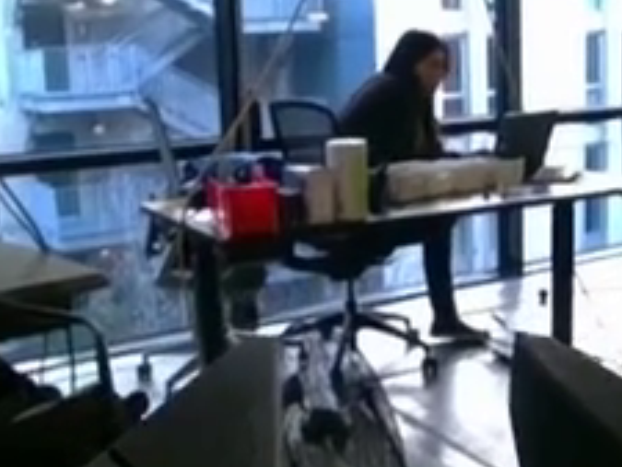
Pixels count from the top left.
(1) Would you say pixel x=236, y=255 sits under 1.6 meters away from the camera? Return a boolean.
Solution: false
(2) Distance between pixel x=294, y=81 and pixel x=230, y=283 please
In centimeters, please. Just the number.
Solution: 100.1
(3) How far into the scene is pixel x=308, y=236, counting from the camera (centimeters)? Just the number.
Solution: 230.9
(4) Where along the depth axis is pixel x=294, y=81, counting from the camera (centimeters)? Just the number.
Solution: 368.5
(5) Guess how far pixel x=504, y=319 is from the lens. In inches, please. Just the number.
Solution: 149.4
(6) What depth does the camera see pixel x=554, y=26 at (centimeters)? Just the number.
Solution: 417.7
